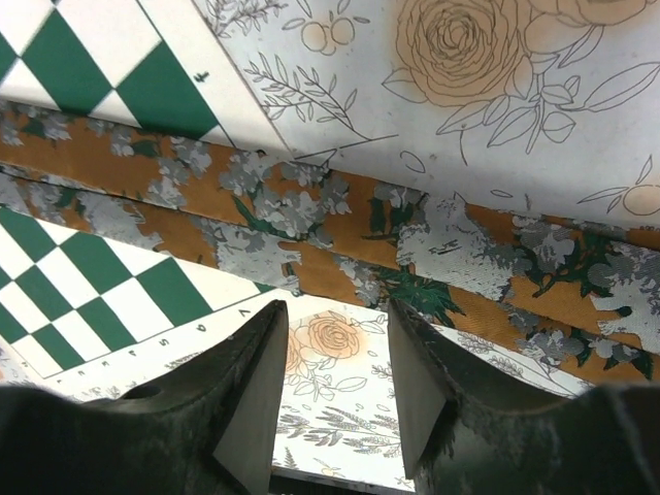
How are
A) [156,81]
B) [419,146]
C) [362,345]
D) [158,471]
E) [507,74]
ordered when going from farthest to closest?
[362,345], [156,81], [419,146], [507,74], [158,471]

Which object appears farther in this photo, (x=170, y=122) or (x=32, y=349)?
(x=32, y=349)

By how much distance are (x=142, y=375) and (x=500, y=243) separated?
0.26 meters

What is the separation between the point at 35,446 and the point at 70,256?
0.876 feet

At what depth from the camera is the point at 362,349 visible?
21.5 centimetres

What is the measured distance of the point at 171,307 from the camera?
253mm

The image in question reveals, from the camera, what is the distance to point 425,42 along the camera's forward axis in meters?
0.14

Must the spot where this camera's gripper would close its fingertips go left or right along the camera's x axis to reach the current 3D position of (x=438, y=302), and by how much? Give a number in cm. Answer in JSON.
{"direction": "right", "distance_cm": 4.1}

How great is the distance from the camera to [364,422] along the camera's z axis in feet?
0.79

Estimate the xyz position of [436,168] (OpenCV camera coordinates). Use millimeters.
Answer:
(38, -28, 158)

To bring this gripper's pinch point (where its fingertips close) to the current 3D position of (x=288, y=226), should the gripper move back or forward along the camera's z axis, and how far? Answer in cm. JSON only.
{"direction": "forward", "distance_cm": 3.2}

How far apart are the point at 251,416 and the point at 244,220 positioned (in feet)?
0.37

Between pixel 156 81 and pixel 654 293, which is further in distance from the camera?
pixel 156 81

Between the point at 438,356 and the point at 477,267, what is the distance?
72 millimetres

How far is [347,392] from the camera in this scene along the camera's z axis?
0.23 m

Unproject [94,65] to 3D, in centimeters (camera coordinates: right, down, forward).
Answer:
(-10.0, -7.7, 19.1)

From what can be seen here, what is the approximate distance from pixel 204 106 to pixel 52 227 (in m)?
0.14

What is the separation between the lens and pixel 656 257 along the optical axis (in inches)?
5.22

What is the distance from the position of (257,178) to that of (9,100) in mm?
141

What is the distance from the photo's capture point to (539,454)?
4.2cm

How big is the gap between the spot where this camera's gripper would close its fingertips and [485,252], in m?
0.05

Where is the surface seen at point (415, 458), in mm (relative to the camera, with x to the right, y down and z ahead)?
(19, 46, 96)

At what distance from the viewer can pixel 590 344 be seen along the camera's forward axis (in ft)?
0.51

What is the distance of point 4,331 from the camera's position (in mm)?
348

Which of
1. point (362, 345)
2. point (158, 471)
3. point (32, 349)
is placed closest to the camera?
point (158, 471)

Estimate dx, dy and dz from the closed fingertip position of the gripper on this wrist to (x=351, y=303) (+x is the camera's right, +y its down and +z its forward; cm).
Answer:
(0.7, 0.4, 4.5)

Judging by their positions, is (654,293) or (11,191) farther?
(11,191)
